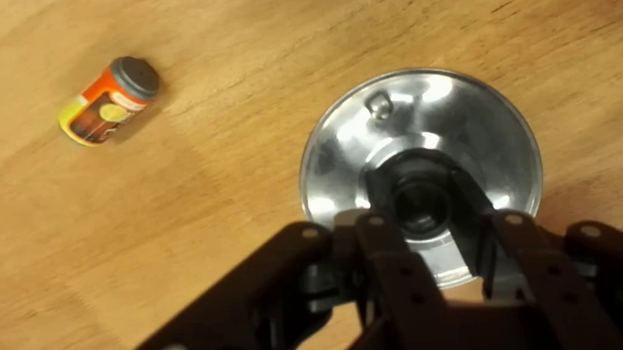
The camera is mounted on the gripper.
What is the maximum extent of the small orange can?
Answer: 59 millimetres
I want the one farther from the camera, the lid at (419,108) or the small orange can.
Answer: The small orange can
